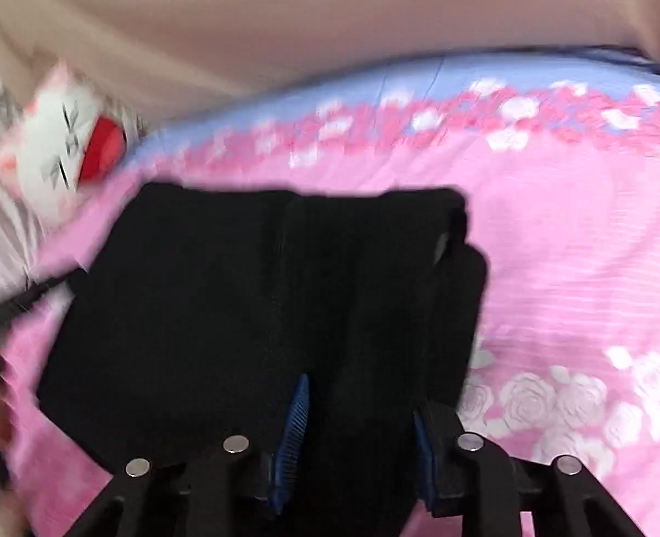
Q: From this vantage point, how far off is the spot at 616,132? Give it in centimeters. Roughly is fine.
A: Around 19 cm.
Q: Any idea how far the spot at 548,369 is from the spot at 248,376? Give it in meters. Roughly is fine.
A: About 0.14 m, straight-line.
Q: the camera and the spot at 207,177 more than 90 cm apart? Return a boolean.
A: false
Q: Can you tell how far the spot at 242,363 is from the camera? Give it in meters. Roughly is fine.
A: I'd say 0.16 m.
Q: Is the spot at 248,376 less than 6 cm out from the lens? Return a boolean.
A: false
